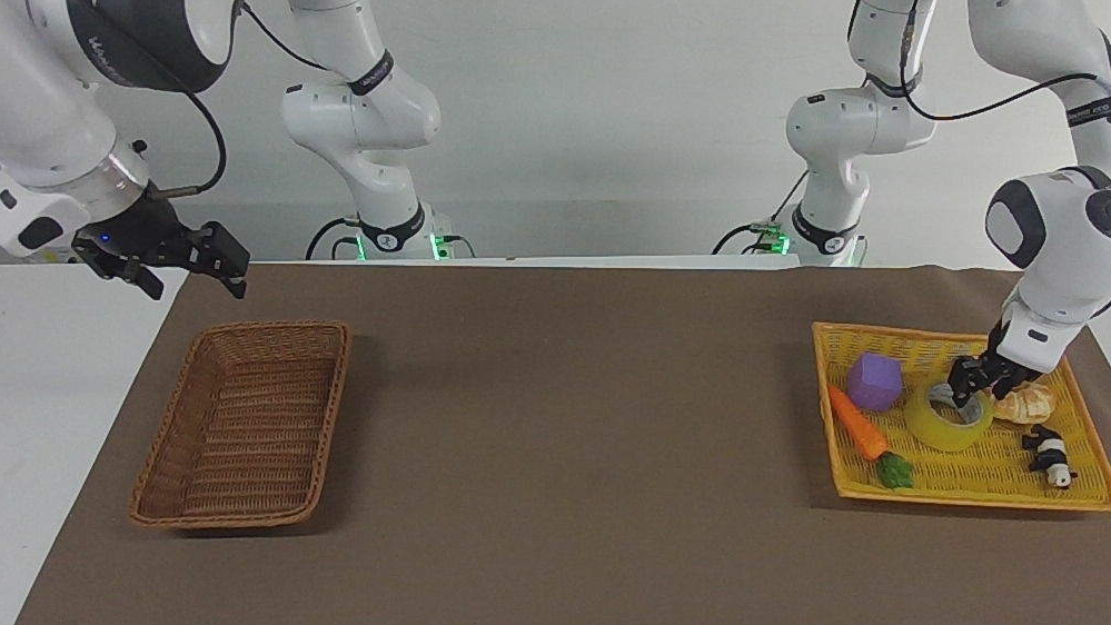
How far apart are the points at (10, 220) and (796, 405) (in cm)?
95.5
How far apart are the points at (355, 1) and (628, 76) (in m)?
0.782
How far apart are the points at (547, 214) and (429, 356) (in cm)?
92.4
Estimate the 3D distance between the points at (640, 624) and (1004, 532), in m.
0.532
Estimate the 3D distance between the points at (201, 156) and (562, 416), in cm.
132.3
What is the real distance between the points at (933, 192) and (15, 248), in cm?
199.6
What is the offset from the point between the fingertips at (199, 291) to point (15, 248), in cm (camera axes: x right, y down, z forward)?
-3.1, -0.4, -20.0
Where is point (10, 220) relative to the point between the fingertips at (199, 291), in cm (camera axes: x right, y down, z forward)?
-3.1, -2.5, -20.4
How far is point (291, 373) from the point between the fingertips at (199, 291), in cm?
33.2
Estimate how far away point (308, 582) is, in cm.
89.5
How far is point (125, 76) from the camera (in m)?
0.536
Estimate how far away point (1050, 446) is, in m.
1.006
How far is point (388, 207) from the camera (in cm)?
122.4
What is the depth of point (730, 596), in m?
0.898
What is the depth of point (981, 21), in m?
0.796
